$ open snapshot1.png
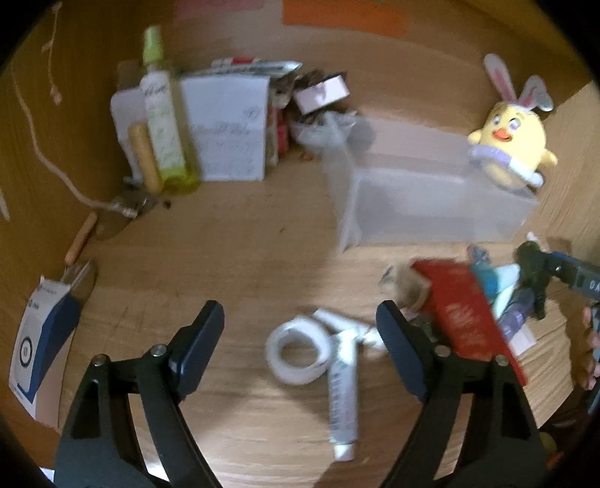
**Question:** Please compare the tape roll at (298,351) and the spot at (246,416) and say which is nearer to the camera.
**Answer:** Should be the spot at (246,416).

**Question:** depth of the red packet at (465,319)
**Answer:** Roughly 12 centimetres.

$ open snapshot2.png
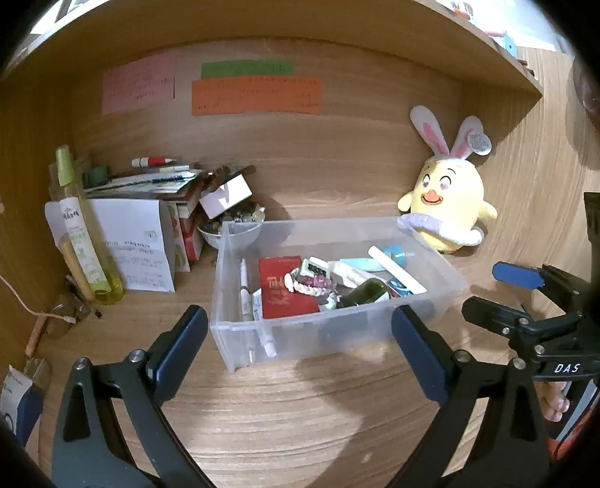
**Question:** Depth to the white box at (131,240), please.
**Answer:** Depth: 23 centimetres.

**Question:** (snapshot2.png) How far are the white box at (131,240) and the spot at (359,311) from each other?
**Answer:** Roughly 27 centimetres in a straight line.

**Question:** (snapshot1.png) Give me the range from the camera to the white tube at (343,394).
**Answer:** The camera is 11 centimetres from the white tube at (343,394).

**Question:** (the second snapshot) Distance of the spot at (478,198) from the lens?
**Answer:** Looks like 30 centimetres.

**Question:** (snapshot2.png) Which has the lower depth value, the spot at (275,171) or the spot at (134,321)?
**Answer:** The nearer one is the spot at (134,321).

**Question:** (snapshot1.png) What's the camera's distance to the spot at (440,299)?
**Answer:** I'd say 13 centimetres.

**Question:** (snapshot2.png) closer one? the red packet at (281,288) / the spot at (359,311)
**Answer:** The spot at (359,311) is in front.

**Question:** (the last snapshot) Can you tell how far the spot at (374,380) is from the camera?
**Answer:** 19 centimetres, roughly.

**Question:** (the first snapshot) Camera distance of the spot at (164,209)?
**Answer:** Maybe 25 centimetres.

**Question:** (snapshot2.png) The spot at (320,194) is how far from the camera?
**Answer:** Approximately 42 centimetres.

